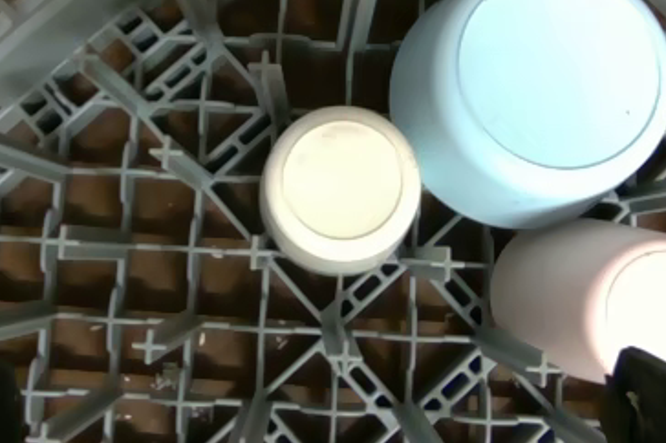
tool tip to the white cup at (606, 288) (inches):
6.6
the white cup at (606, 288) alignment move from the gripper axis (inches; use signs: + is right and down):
+4.4, +2.1
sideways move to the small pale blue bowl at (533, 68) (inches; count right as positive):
+3.5
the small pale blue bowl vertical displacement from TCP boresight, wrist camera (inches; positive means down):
-0.7
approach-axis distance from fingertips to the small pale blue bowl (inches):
6.2
